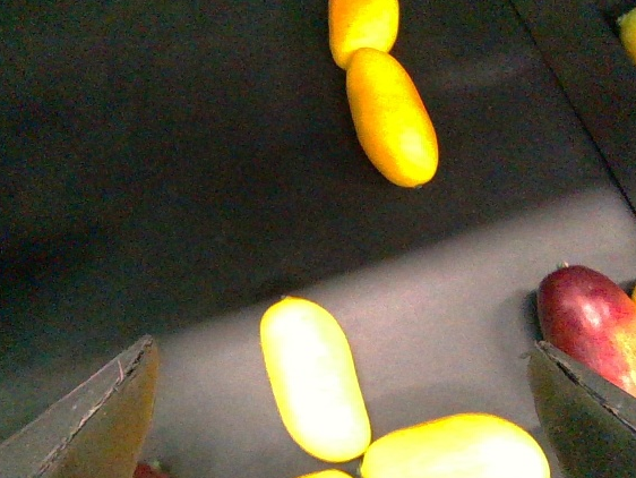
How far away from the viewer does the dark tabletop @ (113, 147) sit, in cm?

Around 41.3 cm.

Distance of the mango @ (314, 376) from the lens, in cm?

Maybe 29.4 cm.

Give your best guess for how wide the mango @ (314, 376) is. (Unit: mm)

Roughly 58 mm.

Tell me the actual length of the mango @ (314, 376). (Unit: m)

0.113 m end to end.

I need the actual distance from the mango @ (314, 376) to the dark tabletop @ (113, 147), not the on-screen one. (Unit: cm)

Straight line: 28.1 cm.

